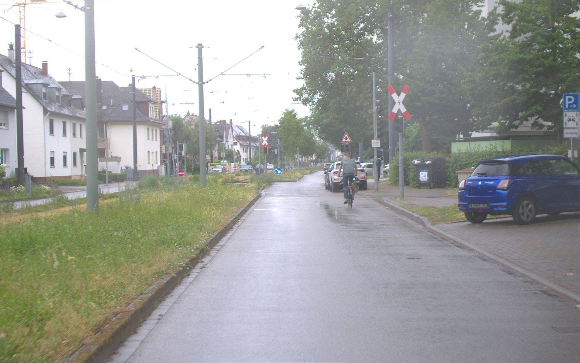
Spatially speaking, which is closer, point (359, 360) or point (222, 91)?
point (359, 360)

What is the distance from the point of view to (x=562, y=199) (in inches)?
888

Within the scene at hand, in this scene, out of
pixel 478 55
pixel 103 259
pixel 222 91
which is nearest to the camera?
pixel 103 259

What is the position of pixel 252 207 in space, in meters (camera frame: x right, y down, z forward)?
(-1.08, 0.90, 31.35)

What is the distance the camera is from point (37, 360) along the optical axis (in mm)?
6786

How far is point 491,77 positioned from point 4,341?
41088 millimetres

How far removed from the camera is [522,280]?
13.3 meters

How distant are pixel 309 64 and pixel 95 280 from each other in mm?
65788

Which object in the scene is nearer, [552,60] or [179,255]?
[179,255]

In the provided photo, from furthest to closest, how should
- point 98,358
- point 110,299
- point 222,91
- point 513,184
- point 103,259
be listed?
point 222,91 → point 513,184 → point 103,259 → point 110,299 → point 98,358

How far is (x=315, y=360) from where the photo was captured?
26.4 feet

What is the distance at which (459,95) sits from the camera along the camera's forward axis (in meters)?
50.1

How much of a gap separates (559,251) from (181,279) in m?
6.76

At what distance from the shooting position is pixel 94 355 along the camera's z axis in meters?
7.55

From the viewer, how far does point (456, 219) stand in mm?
24837

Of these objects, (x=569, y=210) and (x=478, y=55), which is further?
(x=478, y=55)

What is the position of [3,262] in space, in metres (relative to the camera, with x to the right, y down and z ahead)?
(-3.23, 0.95, 11.72)

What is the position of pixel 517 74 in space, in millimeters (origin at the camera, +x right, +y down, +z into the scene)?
(9730, -4355, 43863)

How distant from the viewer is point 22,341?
23.6 ft

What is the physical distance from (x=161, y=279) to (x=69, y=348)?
14.7 feet

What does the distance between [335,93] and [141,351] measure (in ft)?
228

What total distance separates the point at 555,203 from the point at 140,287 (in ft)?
44.4

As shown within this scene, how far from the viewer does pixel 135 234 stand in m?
15.7
